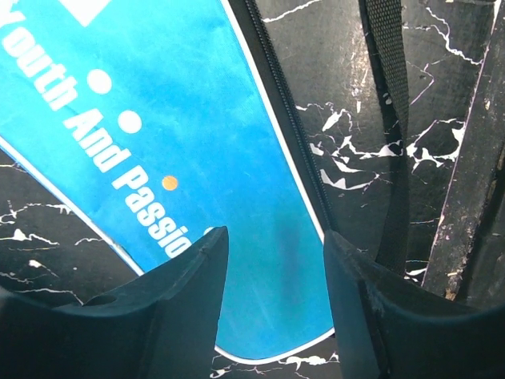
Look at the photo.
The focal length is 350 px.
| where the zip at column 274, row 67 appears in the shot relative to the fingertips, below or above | above |
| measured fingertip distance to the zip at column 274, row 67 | 93 mm |
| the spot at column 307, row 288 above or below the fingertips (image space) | below |
